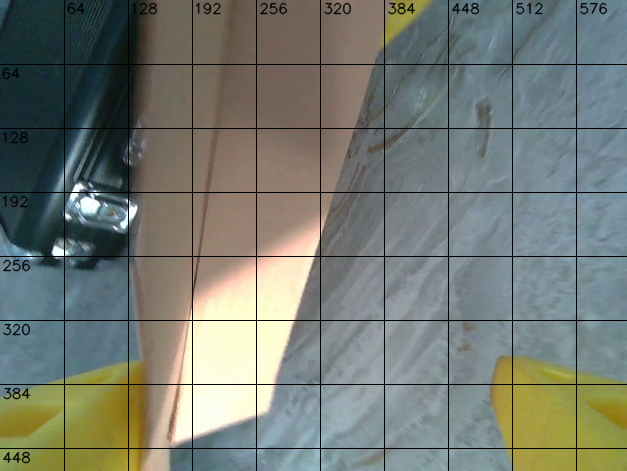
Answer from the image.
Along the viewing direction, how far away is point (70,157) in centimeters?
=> 21.7 cm.
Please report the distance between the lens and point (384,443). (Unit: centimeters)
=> 15.1 cm.
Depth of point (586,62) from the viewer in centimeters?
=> 13.5 cm.
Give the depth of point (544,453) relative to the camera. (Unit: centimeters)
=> 7.3 cm.
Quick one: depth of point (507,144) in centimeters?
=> 14.5 cm.
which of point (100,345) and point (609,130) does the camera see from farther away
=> Point (100,345).
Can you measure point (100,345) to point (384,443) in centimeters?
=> 21.9 cm.
